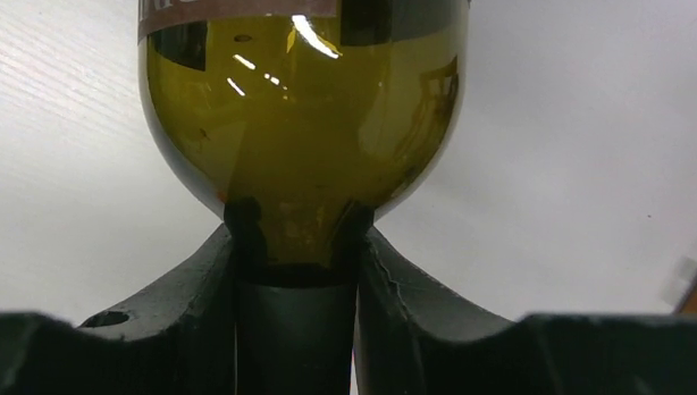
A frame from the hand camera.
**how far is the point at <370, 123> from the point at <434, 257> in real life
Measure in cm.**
approx 19.0 cm

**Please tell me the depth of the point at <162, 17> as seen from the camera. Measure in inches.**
Roughly 3.8 in from the viewpoint.

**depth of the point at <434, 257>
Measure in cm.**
27.5 cm, roughly.

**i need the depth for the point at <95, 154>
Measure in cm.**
Around 21.0 cm.

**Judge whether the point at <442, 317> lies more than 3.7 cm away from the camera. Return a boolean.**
true

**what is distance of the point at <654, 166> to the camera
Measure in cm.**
About 29.8 cm from the camera.

